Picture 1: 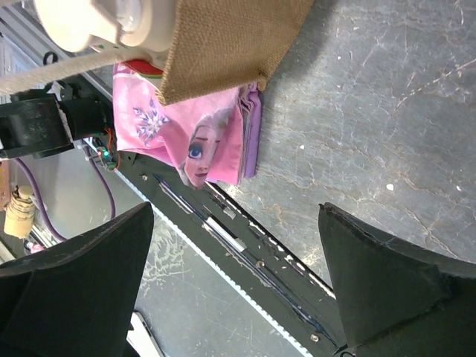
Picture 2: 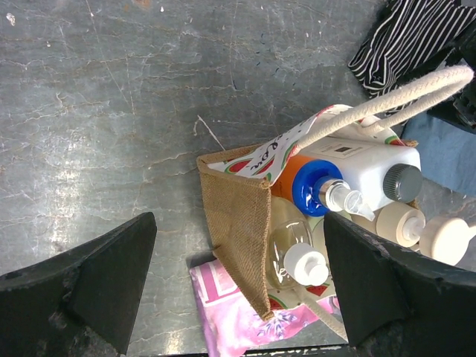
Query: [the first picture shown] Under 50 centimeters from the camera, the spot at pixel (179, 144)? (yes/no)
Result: yes
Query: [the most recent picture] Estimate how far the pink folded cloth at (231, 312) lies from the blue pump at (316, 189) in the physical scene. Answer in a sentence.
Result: Measured in 3D, the distance from the blue pump at (316, 189) to the pink folded cloth at (231, 312) is 21.1 centimeters.
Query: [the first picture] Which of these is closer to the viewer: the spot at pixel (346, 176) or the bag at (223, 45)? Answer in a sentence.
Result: Of the spot at pixel (346, 176) and the bag at (223, 45), nearest the camera position is the bag at (223, 45).
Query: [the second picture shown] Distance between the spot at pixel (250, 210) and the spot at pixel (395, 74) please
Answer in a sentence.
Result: The real-world distance between the spot at pixel (250, 210) and the spot at pixel (395, 74) is approximately 34.0 centimeters.
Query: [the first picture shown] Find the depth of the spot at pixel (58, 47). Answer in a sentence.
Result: From the lens, the spot at pixel (58, 47) is about 48.2 centimeters away.
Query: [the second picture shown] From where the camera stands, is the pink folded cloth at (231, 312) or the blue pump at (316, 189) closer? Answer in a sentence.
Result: Of the blue pump at (316, 189) and the pink folded cloth at (231, 312), the one nearer the lens is the blue pump.
